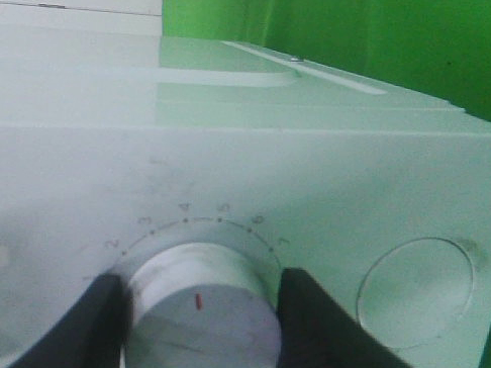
Q1. In the left-right direction, how far is the round recessed button at [416, 290] from the fingers? No need to be exact.
A1. 60 mm right

Q2. How far forward until the jaws are level with the round recessed button at [416, 290]? No need to be exact.
A2. approximately 15 mm

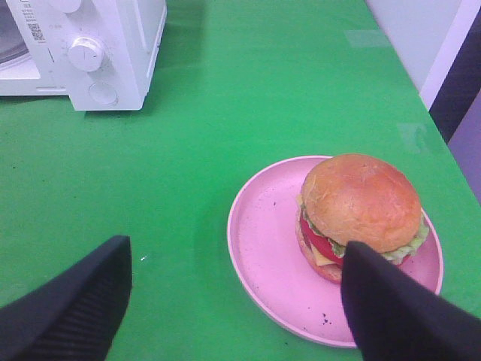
Q3. In the left-right direction, how far is the burger at [361, 203] from the fingers? No need to be exact.
A3. 98 mm right

Q4. How far forward until the jaws are level with the round pink plate at [263, 248]? No need to be exact.
A4. approximately 235 mm

